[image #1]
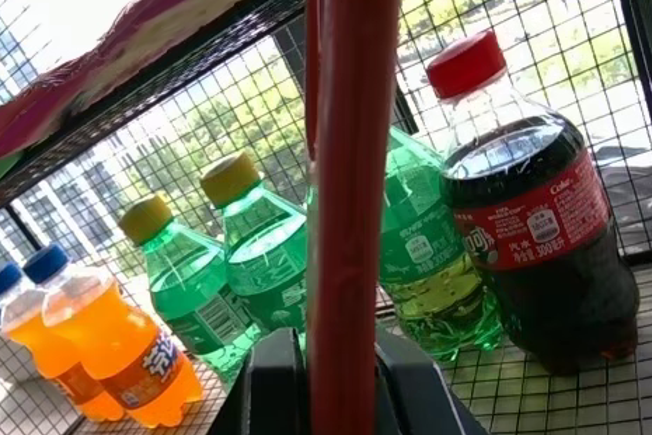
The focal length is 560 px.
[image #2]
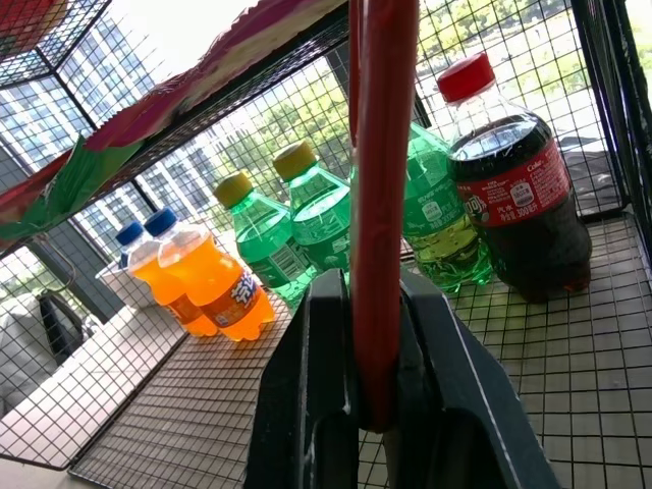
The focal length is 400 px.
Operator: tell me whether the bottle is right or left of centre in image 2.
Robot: right
